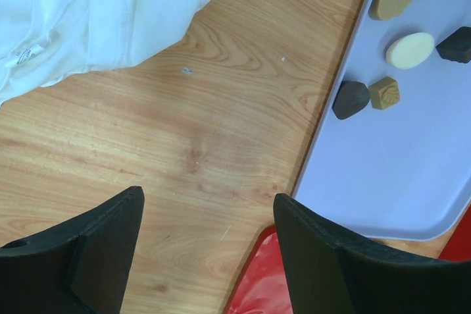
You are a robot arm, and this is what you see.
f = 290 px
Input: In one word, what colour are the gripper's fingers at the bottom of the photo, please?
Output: Black
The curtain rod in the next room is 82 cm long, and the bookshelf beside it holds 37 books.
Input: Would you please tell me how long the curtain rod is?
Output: The curtain rod is 82 cm long.
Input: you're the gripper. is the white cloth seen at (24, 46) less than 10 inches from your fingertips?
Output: Yes.
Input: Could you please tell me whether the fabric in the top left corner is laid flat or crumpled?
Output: The fabric is crumpled.
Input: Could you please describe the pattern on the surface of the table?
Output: The table has a wood grain pattern with a few darker knots.
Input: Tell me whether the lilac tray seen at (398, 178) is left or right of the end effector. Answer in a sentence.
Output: It's right for the lilac tray seen at (398, 178).
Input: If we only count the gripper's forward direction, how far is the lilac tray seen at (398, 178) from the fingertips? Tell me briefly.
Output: About 4.3 inches.
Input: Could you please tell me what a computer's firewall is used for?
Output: Blocking unwanted network traffic
